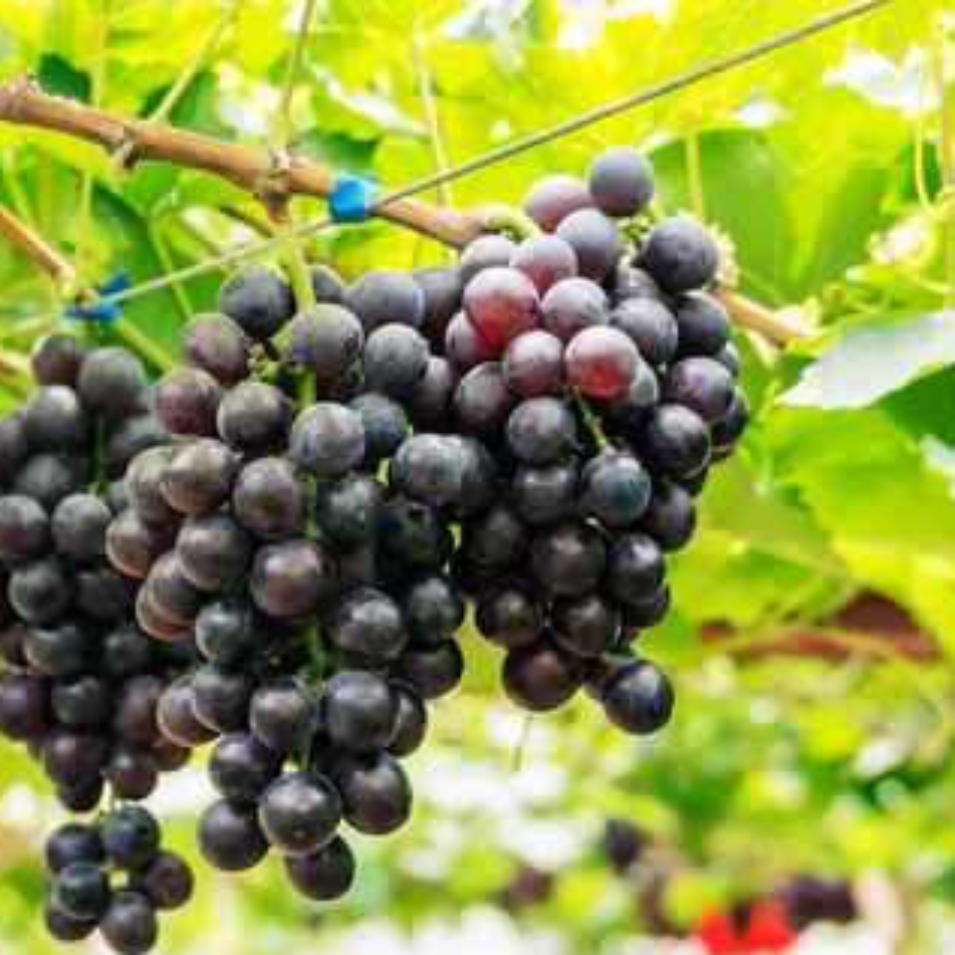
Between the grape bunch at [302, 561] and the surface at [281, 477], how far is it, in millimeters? 25 millimeters
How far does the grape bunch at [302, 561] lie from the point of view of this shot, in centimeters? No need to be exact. 80 centimeters
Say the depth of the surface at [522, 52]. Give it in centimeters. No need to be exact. 108 centimeters
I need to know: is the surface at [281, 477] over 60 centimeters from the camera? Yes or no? yes
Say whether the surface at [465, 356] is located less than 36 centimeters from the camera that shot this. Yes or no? no
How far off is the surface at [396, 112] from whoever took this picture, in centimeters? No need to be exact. 112 centimeters
